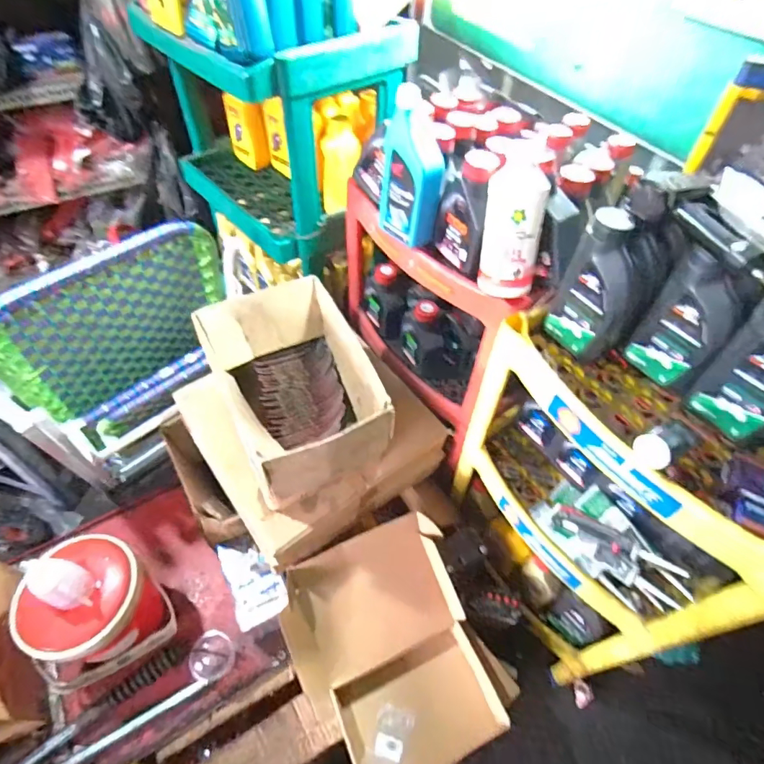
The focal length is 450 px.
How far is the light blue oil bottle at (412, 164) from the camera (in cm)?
78.8
